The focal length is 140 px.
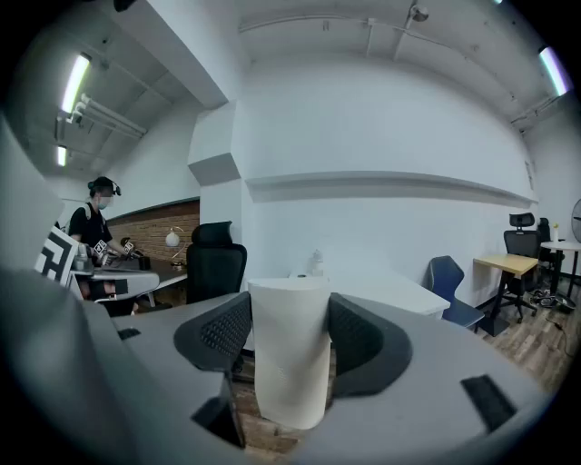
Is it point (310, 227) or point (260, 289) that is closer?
point (260, 289)

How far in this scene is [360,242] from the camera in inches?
37.51

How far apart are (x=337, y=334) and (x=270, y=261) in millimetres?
1031

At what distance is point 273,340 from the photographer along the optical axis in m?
0.08

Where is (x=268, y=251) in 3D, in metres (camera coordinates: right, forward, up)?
(-0.190, 1.070, -0.161)

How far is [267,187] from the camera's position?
1.06 meters

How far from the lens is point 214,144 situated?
78.5cm

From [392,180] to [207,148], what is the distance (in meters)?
1.39

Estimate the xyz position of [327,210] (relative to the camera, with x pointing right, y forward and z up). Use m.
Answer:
(0.258, 0.990, 0.152)

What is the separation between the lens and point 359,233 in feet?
3.13

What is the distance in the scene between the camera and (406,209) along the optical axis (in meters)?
0.89

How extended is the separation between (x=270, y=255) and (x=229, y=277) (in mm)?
379

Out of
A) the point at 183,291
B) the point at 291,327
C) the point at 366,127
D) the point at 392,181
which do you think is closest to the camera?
the point at 291,327

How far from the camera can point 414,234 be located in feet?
2.87

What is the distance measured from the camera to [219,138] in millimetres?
780

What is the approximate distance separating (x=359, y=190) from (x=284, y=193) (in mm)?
566

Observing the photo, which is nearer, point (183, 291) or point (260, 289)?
point (260, 289)
